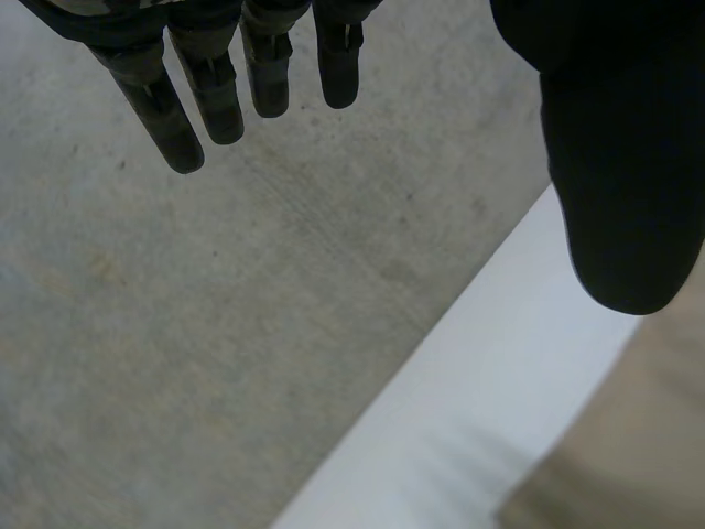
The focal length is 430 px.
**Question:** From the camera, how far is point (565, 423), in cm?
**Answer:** 37.3 centimetres, roughly.

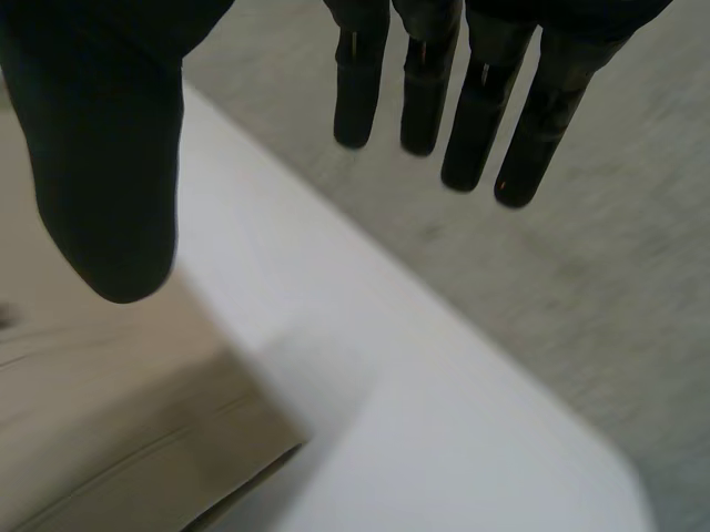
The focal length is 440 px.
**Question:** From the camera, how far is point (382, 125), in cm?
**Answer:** 65.0 centimetres, roughly.

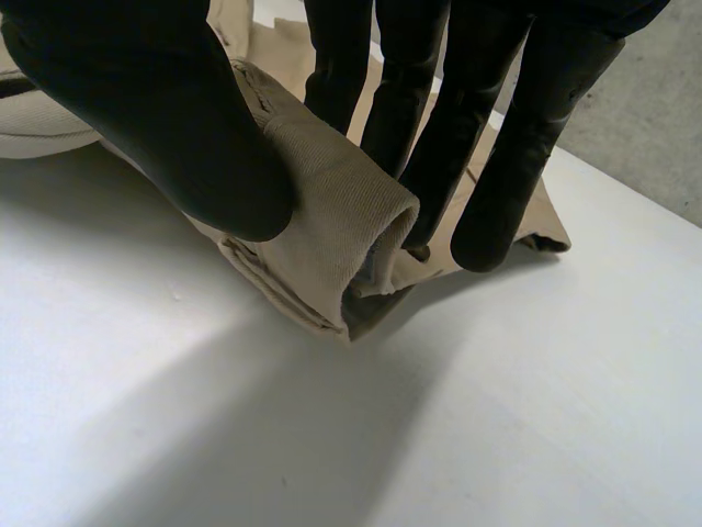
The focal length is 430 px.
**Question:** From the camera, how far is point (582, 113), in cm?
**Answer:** 61.4 centimetres, roughly.

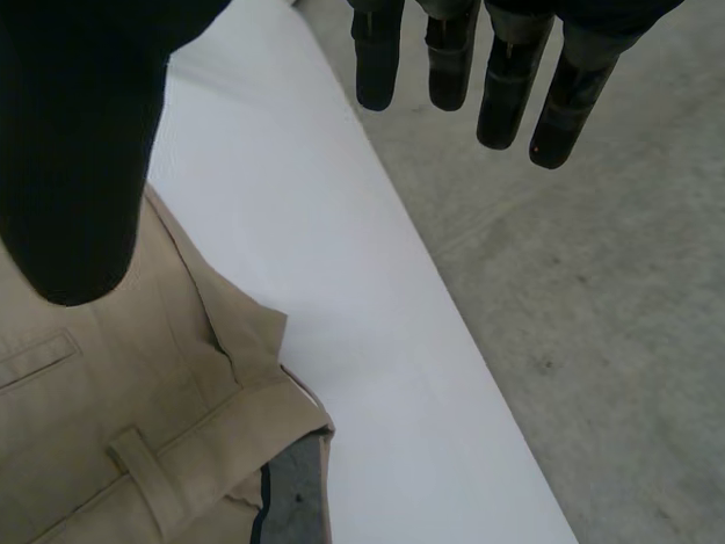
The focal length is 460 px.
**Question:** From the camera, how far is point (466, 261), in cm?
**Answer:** 67.1 centimetres, roughly.

